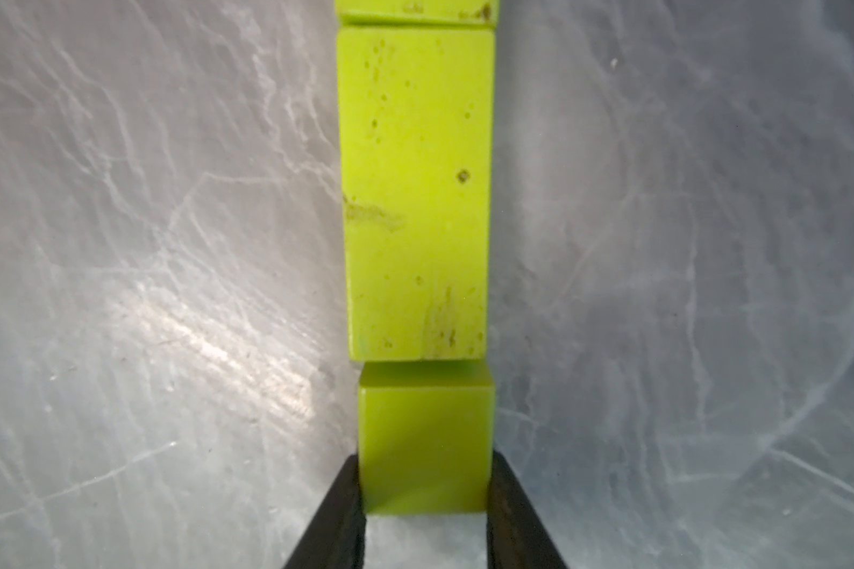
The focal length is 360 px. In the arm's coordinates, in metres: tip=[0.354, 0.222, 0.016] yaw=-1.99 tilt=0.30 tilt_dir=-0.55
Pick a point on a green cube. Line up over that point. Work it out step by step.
Green cube: pixel (427, 433)
Where the gripper would land: (429, 474)
Offset right in the picture ≈ -0.001 m
Offset up in the picture ≈ 0.019 m
Picture right, in the arm's axes = (cos(yaw), sin(yaw)) = (cos(-1.99), sin(-1.99)) = (-0.407, -0.913)
Picture up, in the arm's axes = (-sin(yaw), cos(yaw)) = (0.913, -0.407)
Move = offset right × picture right + offset up × picture up = -0.001 × (-0.407, -0.913) + 0.019 × (0.913, -0.407) = (0.018, -0.007) m
Target = tip + move = (0.354, 0.222) + (0.018, -0.007) = (0.372, 0.215) m
Distance to move = √(0.018² + (-0.007)²) = 0.019 m
Lined up before the move (within 0.02 m)? 0.019 < 0.02, so yes
